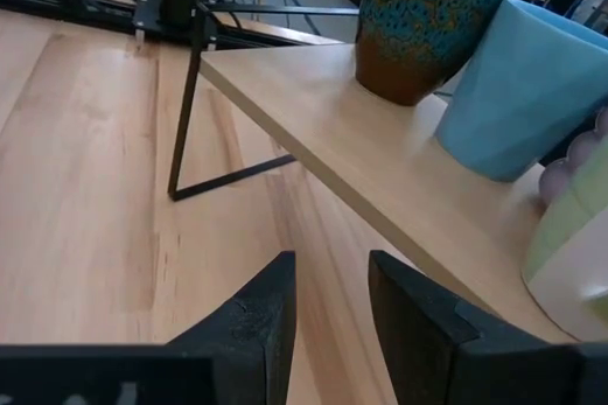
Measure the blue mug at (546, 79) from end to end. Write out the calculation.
Real size ≈ 11.5 cm
Opposite edges: (492, 179), (577, 24)
Size in the image = √((577 − 492)² + (179 − 24)²) = 177 px
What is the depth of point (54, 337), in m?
0.242
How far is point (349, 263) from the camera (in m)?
0.374
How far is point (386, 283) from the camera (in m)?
0.089
